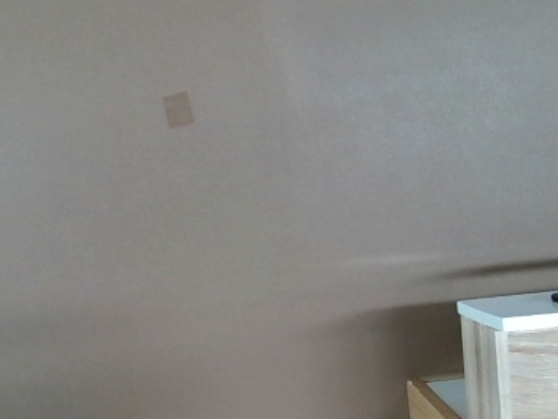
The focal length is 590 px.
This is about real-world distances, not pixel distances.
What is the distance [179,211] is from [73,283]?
123 millimetres

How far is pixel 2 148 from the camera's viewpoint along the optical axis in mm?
532

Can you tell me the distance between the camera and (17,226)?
1.753 ft

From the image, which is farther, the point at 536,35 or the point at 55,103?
the point at 536,35

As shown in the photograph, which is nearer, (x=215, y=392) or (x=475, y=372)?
(x=475, y=372)

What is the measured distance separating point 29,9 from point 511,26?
1.453 feet

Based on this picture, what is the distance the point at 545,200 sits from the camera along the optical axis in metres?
0.575

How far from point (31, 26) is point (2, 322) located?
0.281 m

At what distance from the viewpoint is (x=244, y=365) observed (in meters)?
0.554

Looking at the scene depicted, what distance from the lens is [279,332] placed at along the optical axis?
0.556 metres

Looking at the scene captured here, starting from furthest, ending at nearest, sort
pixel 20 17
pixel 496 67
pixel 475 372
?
1. pixel 496 67
2. pixel 20 17
3. pixel 475 372

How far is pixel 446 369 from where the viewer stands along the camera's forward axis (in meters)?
0.570

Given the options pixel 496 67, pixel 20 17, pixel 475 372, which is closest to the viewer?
pixel 475 372

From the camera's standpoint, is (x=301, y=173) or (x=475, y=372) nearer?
(x=475, y=372)

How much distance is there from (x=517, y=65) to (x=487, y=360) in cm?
29.3

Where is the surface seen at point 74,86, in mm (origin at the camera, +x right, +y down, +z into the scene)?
(-191, -114, 538)

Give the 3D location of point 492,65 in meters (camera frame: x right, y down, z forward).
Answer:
(0.193, -0.130, 0.569)

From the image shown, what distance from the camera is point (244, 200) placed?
552mm

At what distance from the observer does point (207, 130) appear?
1.799 feet

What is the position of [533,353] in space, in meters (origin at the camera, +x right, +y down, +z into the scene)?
(0.187, 0.107, 0.448)

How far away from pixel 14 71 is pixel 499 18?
44.9 centimetres

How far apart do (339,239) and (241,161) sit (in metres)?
0.118

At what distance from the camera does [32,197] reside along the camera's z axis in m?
0.535
